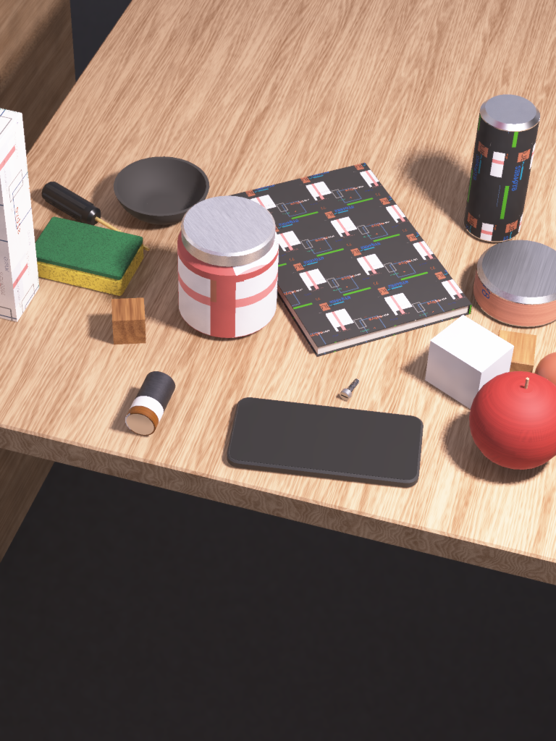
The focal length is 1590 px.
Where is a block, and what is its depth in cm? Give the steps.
Pixel: (466, 360)
Opposite edges: (446, 392), (486, 329)
Span in pixels = √((486 - 446)² + (392 - 329)²) = 75 px
Physical span ≈ 6.3 cm
Depth = focal length · physical span / span in pixels = 1590 · 6.3 / 75 = 133.6 cm
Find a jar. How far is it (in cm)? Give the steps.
Pixel: (227, 266)
Opposite edges: (228, 196), (228, 337)
Span in pixels = 337 - 196 = 141 px
Physical span ≈ 12.0 cm
Depth = focal length · physical span / span in pixels = 1590 · 12.0 / 141 = 135.3 cm
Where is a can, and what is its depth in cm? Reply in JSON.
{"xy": [517, 283], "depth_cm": 137.9}
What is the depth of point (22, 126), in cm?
128.2
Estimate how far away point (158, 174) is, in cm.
150.6
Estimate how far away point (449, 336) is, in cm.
131.2
